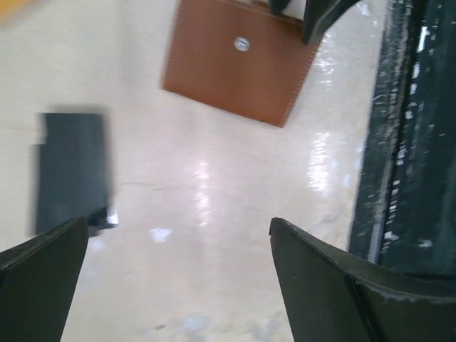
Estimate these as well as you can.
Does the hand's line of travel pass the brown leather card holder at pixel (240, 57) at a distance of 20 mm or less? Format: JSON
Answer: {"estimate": false}
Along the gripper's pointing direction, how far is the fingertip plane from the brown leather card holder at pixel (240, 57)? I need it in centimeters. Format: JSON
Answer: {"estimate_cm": 12.8}
